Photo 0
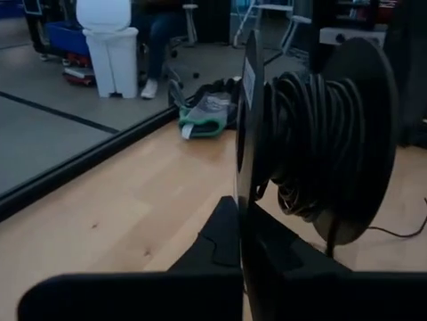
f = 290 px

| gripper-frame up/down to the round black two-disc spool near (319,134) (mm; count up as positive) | 32 |
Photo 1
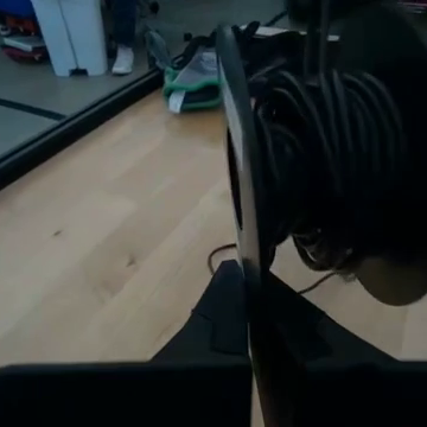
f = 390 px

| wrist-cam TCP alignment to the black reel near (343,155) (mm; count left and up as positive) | [-19, 39] |
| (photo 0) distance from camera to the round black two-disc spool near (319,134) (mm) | 94 |
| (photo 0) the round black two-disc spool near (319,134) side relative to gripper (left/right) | right |
